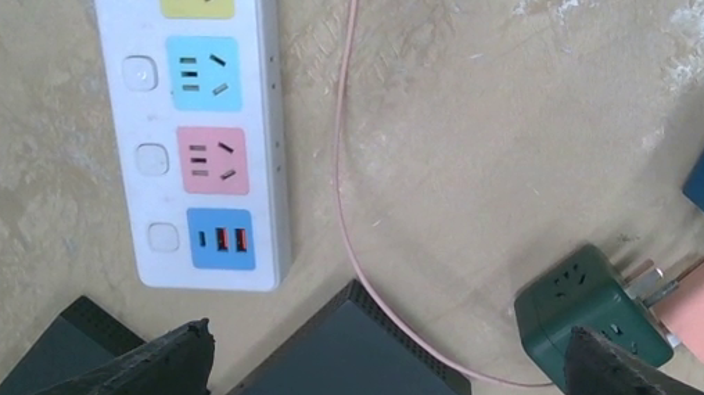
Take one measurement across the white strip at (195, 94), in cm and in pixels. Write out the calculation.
True size ≈ 8.0 cm
Opposite edges: (111, 99), (279, 90)
Size in pixels = √((279 - 111)² + (99 - 90)²) = 168 px
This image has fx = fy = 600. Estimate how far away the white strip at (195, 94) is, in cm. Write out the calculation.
Depth = focal length · true size / size in pixels = 600 · 8.0 / 168 = 28.6 cm
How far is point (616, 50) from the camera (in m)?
0.29
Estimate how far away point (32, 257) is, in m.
0.35
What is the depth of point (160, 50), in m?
0.28
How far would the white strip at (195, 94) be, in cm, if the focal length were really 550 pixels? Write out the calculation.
Depth = focal length · true size / size in pixels = 550 · 8.0 / 168 = 26.2 cm
